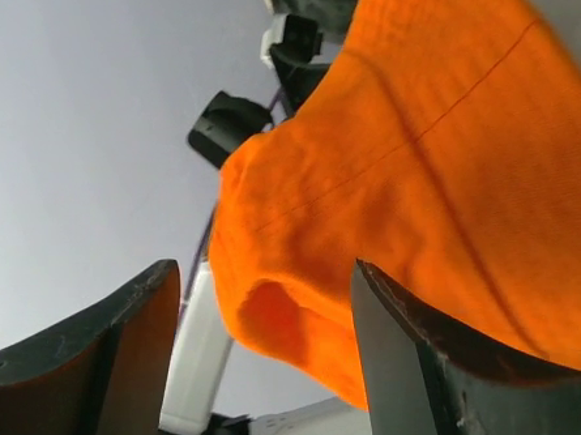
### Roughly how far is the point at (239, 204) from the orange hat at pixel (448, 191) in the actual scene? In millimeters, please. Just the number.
76

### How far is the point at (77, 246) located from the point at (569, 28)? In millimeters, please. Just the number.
763

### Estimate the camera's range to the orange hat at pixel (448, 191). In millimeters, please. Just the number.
179

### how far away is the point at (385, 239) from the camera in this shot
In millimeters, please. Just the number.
181

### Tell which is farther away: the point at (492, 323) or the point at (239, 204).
point at (239, 204)

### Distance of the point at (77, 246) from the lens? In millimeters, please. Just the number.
800

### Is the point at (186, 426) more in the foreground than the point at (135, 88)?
Yep

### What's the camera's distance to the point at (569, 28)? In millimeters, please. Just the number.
184

